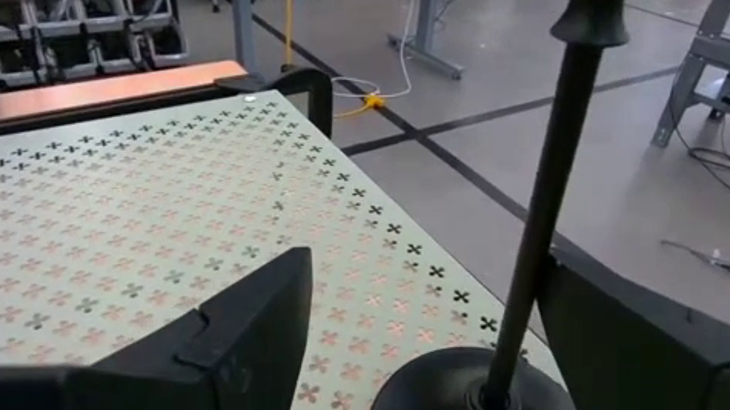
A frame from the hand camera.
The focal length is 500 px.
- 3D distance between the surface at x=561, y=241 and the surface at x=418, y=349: 1.75 m.
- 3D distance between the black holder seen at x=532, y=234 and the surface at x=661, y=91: 3.47 m.
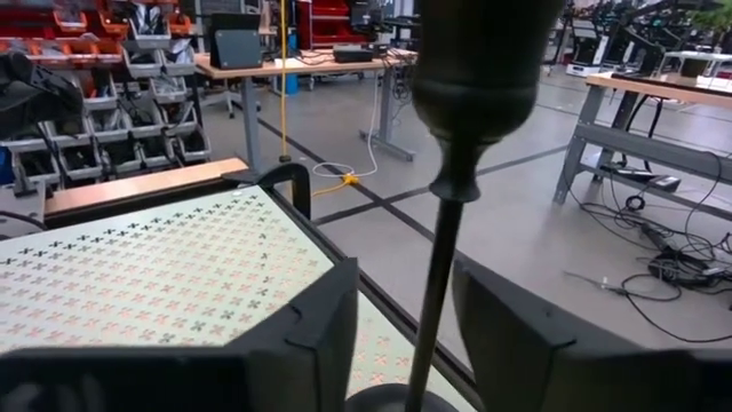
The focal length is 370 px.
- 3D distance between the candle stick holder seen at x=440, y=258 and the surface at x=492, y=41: 0.05 m.
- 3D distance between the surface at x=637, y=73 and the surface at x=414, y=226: 1.62 m.
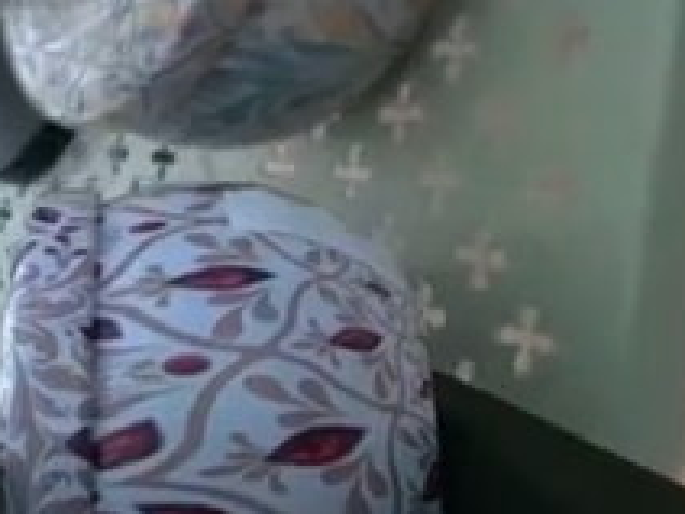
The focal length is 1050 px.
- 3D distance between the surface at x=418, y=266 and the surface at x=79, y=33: 0.05 m.
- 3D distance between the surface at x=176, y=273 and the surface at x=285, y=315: 0.01 m.
